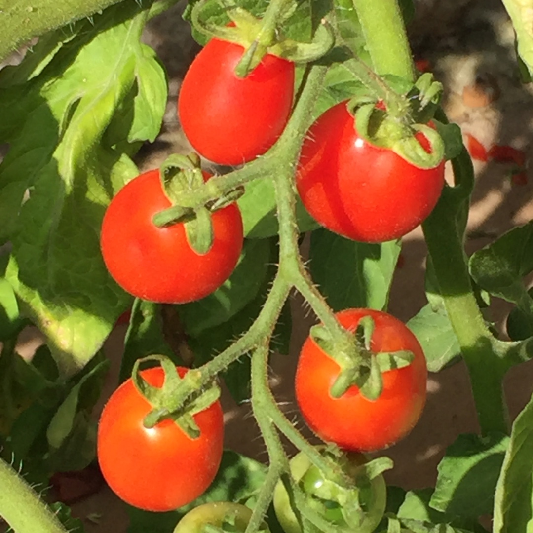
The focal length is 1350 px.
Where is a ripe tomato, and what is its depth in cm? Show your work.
Position in the image: (362, 182)
Edge pixels: (302, 147), (423, 218)
Size in the image = sqrt((423 - 302)^2 + (218 - 147)^2) = 140 px
True size ≈ 2.6 cm
Distance = focal length * true size / size in the image = 1350 * 2.6 / 140 = 25.1 cm
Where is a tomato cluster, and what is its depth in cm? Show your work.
Position in the image: (187, 273)
Edge pixels: (232, 523), (287, 60)
Size in the image = sqrt((287 - 232)^2 + (523 - 60)^2) = 466 px
True size ≈ 9.0 cm
Distance = focal length * true size / size in the image = 1350 * 9.0 / 466 = 26.1 cm
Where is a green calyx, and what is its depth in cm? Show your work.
Position in the image: (359, 360)
Edge pixels: (311, 332), (403, 367)
Size in the image = sqrt((403 - 311)^2 + (367 - 332)^2) = 98 px
True size ≈ 1.8 cm
Distance = focal length * true size / size in the image = 1350 * 1.8 / 98 = 24.8 cm
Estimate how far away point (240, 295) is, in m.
0.352
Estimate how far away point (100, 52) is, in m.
0.336
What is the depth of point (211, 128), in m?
0.257
